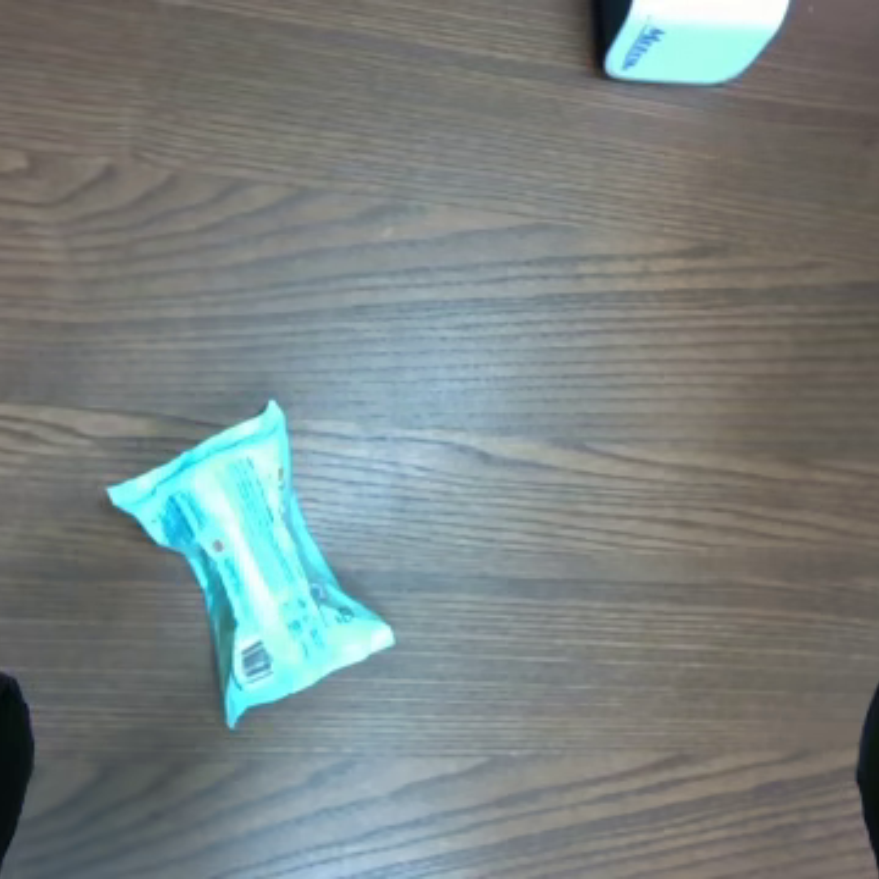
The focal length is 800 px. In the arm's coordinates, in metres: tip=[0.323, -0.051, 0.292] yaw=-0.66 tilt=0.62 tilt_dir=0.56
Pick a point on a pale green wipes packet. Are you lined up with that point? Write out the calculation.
Pale green wipes packet: at (216, 504)
Going straight down, the gripper lands at: (286, 584)
Error right in the picture ≈ -0.031 m
Error up in the picture ≈ 0.035 m
Picture right, in the arm's axes = (cos(yaw), sin(yaw)) = (cos(-0.66), sin(-0.66)) = (0.790, -0.613)
Picture up, in the arm's axes = (-sin(yaw), cos(yaw)) = (0.613, 0.790)
Move = error right · picture right + error up · picture up = -0.031 · (0.790, -0.613) + 0.035 · (0.613, 0.790) = (-0.003, 0.047) m
Goal = tip + move = (0.323, -0.051) + (-0.003, 0.047) = (0.320, -0.004) m
Distance to move = √((-0.003)² + 0.047²) = 0.047 m
Lined up (within 0.02 m)? 0.047 ≥ 0.02, so no
